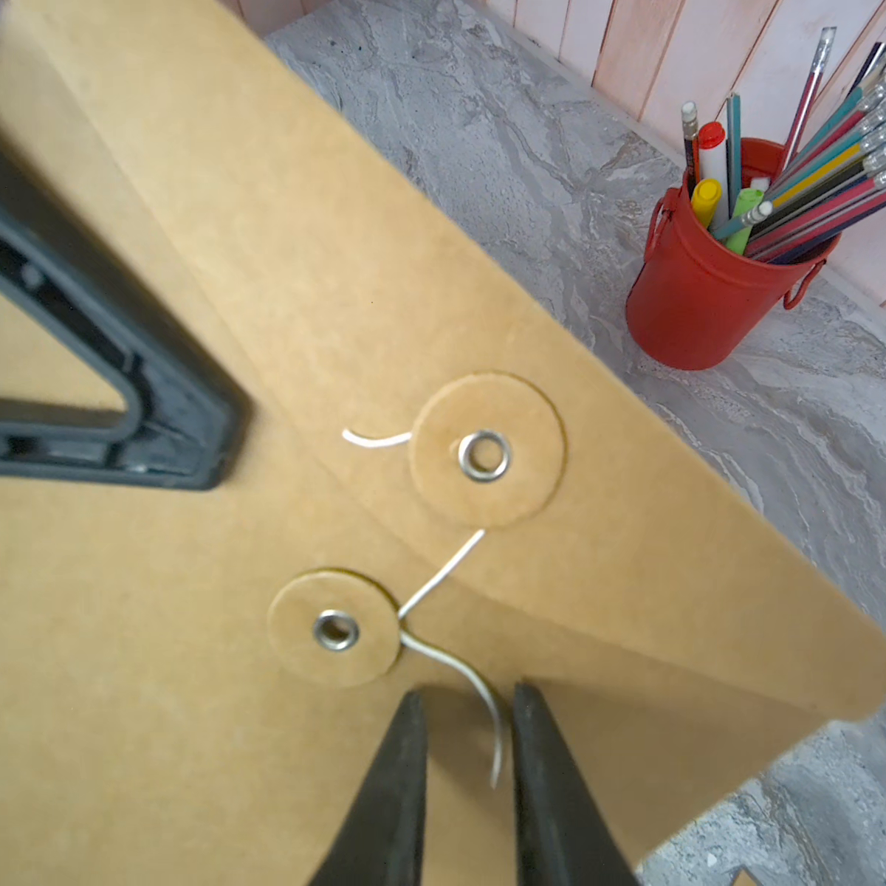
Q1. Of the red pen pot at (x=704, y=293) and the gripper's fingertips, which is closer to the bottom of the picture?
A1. The gripper's fingertips are nearer the bottom of the picture than the red pen pot at (x=704, y=293).

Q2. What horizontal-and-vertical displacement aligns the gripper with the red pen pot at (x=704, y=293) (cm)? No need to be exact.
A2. Move 14 cm to the right and 2 cm up to align with the red pen pot.

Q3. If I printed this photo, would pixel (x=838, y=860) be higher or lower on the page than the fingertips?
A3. In the photo, pixel (x=838, y=860) appears lower than the fingertips.

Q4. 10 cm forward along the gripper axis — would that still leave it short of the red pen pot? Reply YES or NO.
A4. YES.

